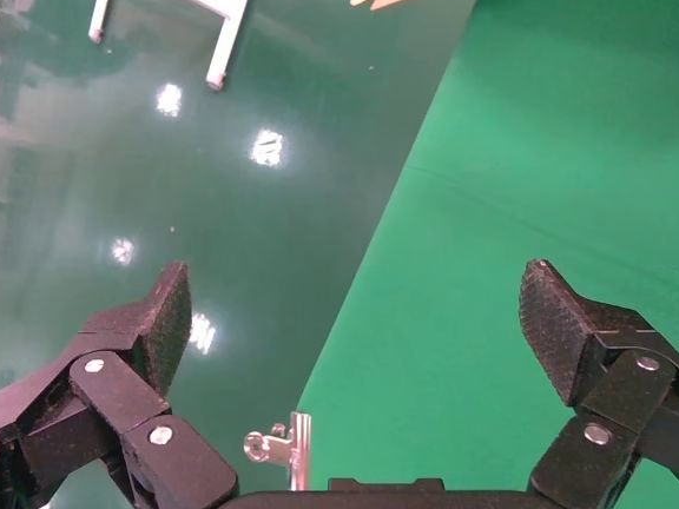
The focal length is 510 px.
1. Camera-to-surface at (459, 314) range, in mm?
about 359 mm
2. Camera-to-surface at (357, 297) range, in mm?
about 410 mm
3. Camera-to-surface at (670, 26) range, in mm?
about 284 mm
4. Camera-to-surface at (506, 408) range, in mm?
about 335 mm
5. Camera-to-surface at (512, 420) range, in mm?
about 333 mm
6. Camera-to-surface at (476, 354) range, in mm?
about 349 mm
